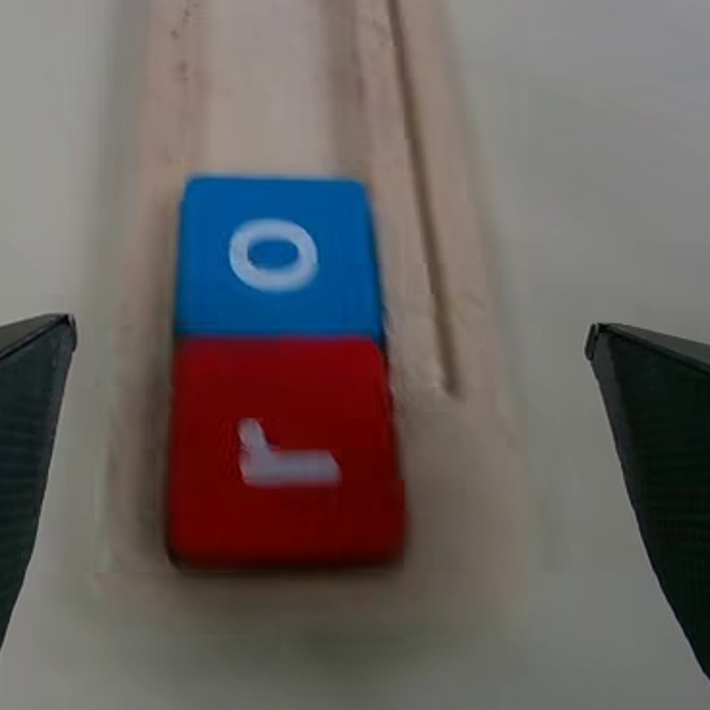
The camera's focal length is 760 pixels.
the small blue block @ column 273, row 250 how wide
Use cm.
3.0
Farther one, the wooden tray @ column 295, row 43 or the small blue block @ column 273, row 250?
wooden tray
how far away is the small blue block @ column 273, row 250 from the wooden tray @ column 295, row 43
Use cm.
6.4
